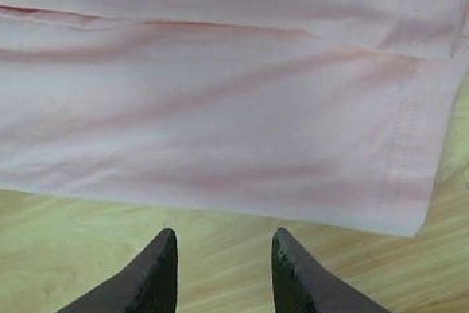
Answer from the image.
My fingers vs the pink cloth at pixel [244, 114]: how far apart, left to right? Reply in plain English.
Best guess: 0.9 centimeters right.
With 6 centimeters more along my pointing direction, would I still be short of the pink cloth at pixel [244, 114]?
yep
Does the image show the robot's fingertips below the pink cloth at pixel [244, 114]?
Yep.
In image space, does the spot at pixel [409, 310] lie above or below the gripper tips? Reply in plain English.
The spot at pixel [409, 310] appears below the gripper tips in the image.
